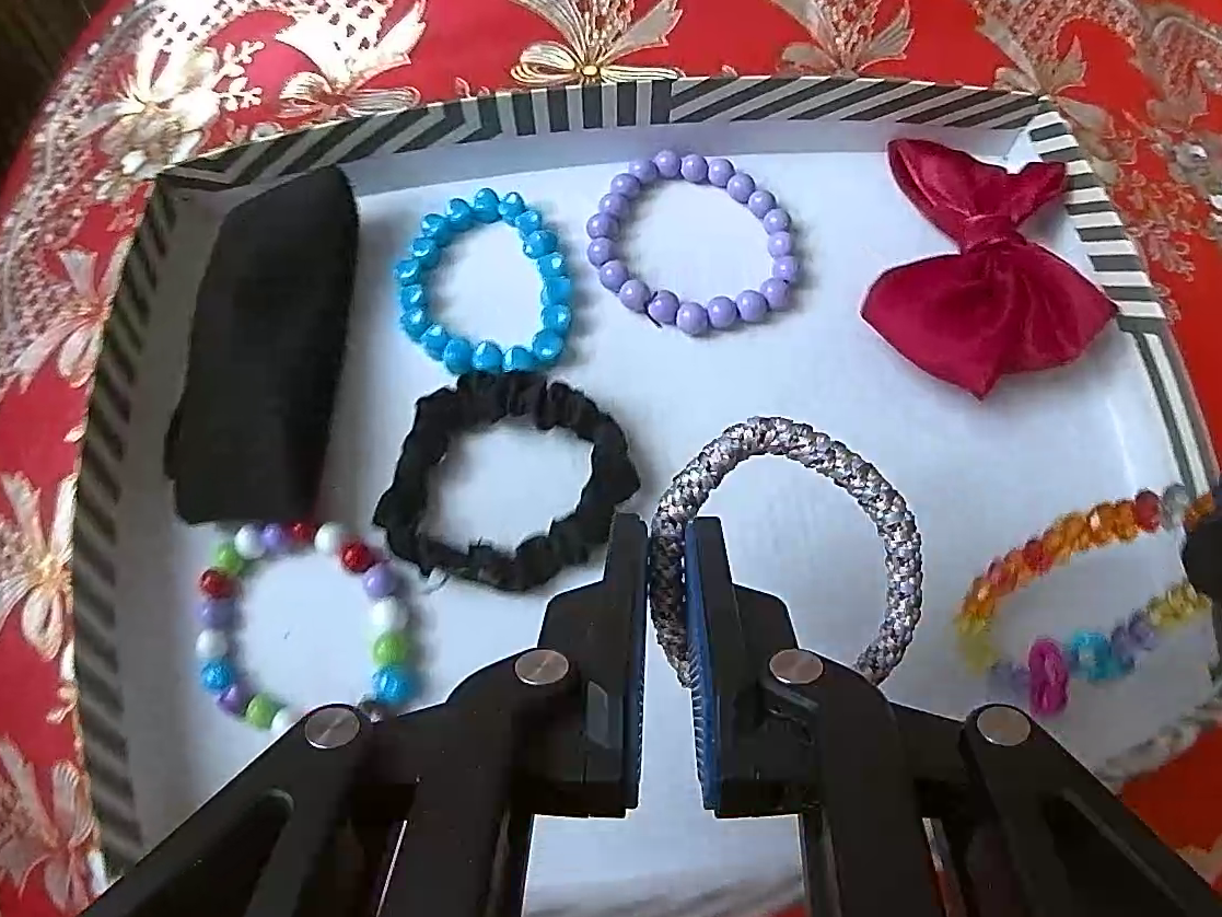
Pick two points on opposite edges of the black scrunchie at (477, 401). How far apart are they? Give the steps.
Physical size: about 5.7 cm
Opposite edges: (474, 582), (552, 382)
Size in the image = sqrt((552 - 474)^2 + (582 - 382)^2) = 215 px
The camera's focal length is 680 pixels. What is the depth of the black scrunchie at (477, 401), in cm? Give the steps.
Distance from the camera = focal length * physical size / size in the image = 680 * 5.7 / 215 = 18.0 cm
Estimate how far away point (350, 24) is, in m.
0.24
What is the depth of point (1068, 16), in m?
0.27
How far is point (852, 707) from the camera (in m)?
0.07
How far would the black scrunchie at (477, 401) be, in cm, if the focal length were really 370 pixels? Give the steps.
Distance from the camera = focal length * physical size / size in the image = 370 * 5.7 / 215 = 9.8 cm
